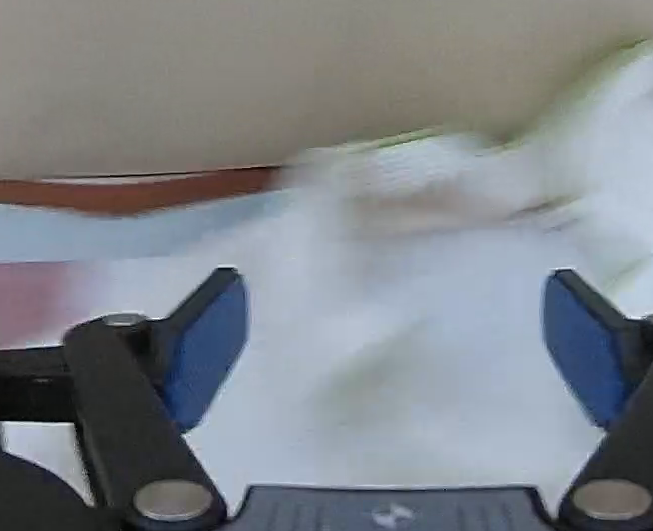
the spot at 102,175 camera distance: 35.2 centimetres.
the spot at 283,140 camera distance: 34.7 centimetres.
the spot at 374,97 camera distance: 33.4 centimetres.
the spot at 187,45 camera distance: 30.8 centimetres.
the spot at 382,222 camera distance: 30.4 centimetres.
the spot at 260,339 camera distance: 26.7 centimetres.
